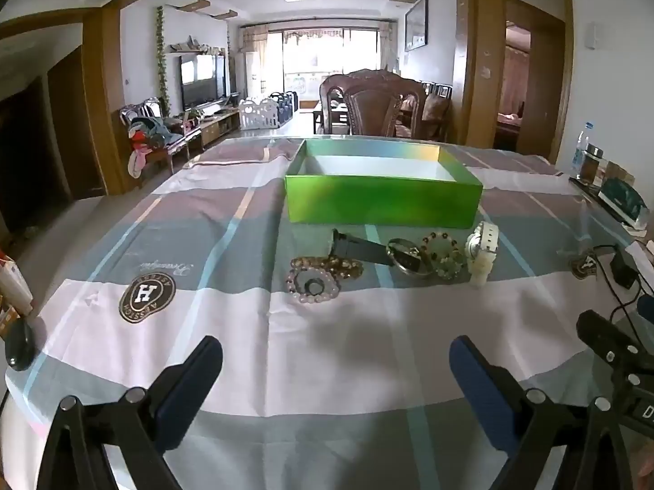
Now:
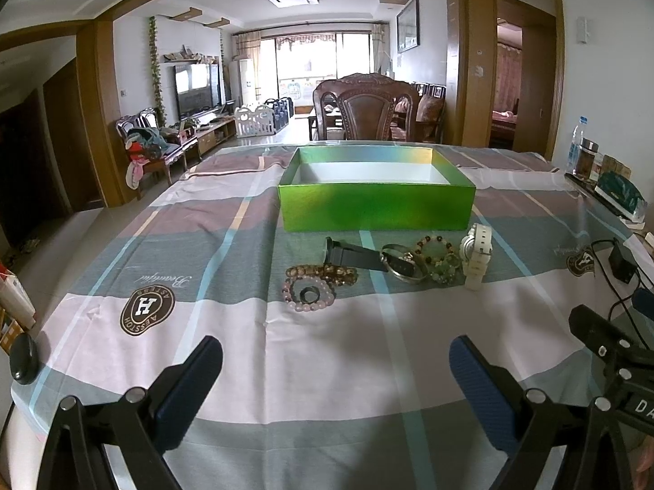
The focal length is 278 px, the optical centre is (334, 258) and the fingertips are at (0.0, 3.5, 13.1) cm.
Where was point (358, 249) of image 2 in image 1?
[364, 243]
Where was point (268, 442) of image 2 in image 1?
[269, 435]
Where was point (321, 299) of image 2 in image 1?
[326, 291]
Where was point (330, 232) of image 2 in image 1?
[336, 225]
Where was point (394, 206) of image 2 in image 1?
[401, 201]
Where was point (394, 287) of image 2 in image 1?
[399, 281]
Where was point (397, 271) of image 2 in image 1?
[403, 266]
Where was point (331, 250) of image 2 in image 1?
[336, 242]
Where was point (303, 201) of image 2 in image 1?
[309, 193]
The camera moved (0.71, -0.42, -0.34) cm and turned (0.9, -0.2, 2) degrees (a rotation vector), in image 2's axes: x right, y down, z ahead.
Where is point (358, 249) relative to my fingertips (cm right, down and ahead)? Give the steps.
In image 1: (364, 243)
Lens distortion: small
With the camera's turn undone = (364, 243) rotated by (-0.9, 0.2, -2) degrees = (364, 246)
Parallax in x = 364 − 358 = 6 px, too small to triangulate
Estimated depth ≈ 31.7 cm
Right of the camera = (x − centre x) × depth ÷ focal length = (358 − 334) × 31.7 ÷ 278 = 2.7 cm
Down from the camera = (y − centre y) × depth ÷ focal length = (249 − 258) × 31.7 ÷ 278 = -1.0 cm
From the fingertips = (right, down, depth) − fingertips = (2.7, -1.0, 31.7) − (0.0, 3.5, 13.1) = (2.7, -4.5, 18.6) cm
Is that point where the fingertips would close? no
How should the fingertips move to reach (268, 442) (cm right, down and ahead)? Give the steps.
In image 1: (269, 435)
Lens distortion: too large to triangulate
Estimated depth ≈ 16.6 cm
Right of the camera ≈ -4.8 cm
Down from the camera ≈ 13.5 cm
From the fingertips = (right, down, depth) − fingertips = (-4.8, 13.5, 16.6) − (0.0, 3.5, 13.1) = (-4.8, 10.0, 3.5) cm
Is that point where the fingertips would close? no
